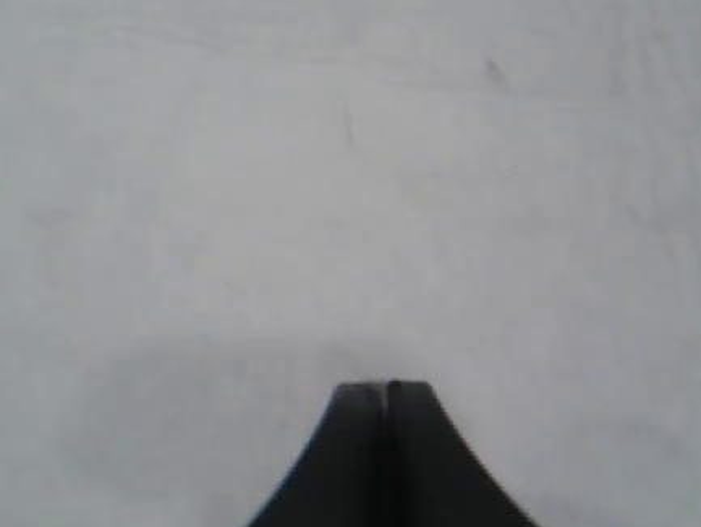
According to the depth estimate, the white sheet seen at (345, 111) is 9.5 inches from the camera.
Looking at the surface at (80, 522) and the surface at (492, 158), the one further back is the surface at (492, 158).
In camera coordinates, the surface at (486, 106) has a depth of 9.9 inches.
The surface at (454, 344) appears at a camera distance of 8.0 inches.
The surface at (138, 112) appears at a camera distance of 8.9 inches.
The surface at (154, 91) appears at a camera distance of 9.1 inches.
